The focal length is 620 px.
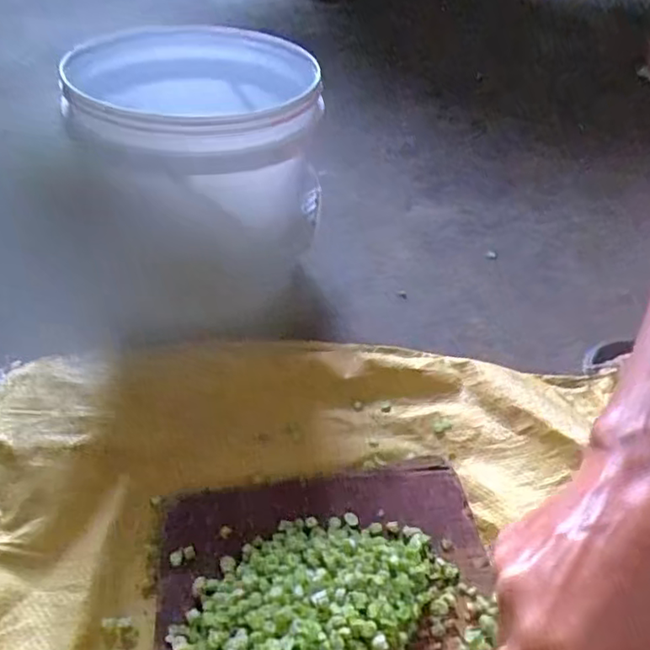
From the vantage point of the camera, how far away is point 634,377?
0.943ft

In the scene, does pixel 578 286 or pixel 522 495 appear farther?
pixel 578 286

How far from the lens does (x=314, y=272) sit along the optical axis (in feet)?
2.087

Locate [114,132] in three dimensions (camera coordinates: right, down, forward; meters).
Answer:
(-0.154, -0.141, 0.455)

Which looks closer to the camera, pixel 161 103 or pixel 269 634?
pixel 269 634

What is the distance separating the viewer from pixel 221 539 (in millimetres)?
406

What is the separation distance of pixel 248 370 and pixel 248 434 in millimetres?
57

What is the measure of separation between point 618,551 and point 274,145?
37.3 cm

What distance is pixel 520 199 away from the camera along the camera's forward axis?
813mm

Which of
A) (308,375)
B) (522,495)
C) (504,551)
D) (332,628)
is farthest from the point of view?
(308,375)

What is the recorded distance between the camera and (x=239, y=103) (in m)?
0.624

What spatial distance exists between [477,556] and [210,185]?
1.110ft

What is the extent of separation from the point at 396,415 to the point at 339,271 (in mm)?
199

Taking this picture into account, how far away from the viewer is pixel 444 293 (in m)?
0.635

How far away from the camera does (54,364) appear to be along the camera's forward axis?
0.473 m

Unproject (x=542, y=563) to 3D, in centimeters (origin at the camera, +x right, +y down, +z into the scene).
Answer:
(8.8, 9.7, 25.2)

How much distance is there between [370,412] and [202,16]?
3.994 ft

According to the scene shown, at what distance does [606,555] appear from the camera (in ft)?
0.801

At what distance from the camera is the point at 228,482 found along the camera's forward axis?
451mm

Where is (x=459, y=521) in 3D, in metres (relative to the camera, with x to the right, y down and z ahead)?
(0.093, 0.136, 0.431)

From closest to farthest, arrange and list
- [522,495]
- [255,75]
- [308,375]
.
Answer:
[522,495], [308,375], [255,75]

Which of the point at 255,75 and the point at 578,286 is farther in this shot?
the point at 578,286

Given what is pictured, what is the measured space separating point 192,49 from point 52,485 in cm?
41.8
